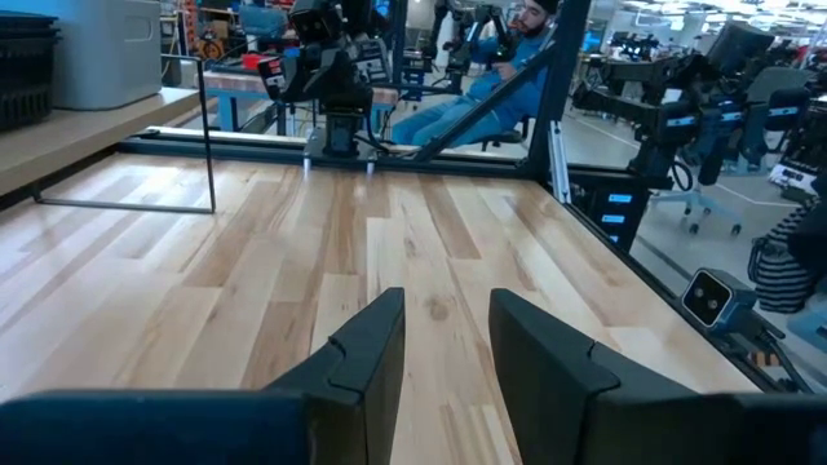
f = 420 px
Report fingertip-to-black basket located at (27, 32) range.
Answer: Roughly 334 millimeters
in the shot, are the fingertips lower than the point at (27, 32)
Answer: Yes
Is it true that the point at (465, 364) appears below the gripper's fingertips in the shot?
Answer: Yes
